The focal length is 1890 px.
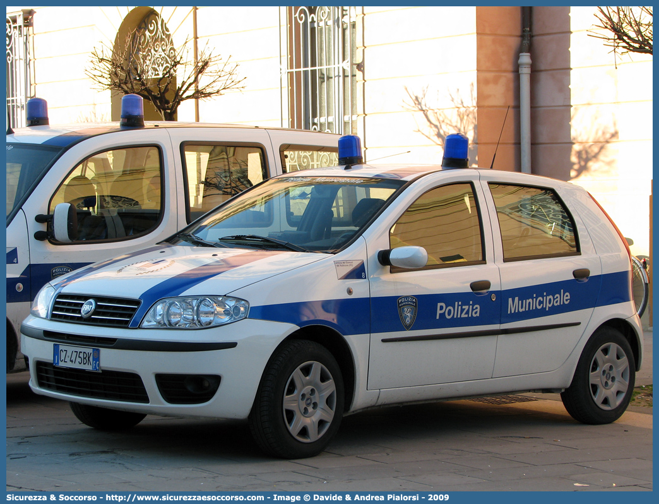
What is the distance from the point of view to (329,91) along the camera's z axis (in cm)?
3245

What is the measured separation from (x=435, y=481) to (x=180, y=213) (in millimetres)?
5502

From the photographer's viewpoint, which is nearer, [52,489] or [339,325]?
[52,489]

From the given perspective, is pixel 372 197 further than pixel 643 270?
No

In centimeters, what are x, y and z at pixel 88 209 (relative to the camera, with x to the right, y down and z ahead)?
(-173, -31, 1356)

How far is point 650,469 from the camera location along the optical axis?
1022 centimetres

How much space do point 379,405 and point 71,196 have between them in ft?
11.9

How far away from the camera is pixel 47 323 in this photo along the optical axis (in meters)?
10.4

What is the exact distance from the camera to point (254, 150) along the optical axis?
15.6 m

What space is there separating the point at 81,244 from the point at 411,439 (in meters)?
3.15

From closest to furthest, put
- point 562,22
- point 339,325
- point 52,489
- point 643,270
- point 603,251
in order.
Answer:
point 52,489
point 339,325
point 603,251
point 643,270
point 562,22

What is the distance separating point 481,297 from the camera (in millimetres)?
11425

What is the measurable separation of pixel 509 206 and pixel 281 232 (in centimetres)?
182

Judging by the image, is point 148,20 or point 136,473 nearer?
point 136,473

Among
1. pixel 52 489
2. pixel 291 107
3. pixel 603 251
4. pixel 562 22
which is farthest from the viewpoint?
pixel 291 107

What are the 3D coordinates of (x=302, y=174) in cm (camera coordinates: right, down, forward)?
(-18, -53, 1273)

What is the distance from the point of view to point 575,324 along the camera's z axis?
40.9 ft

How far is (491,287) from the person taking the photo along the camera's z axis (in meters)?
11.5

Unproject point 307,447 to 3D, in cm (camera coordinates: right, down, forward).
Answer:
(-12, 103, 996)

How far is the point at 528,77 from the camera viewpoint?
27.8 m

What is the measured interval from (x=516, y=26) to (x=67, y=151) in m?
15.7

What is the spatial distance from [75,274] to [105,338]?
126cm

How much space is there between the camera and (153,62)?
35.6 m
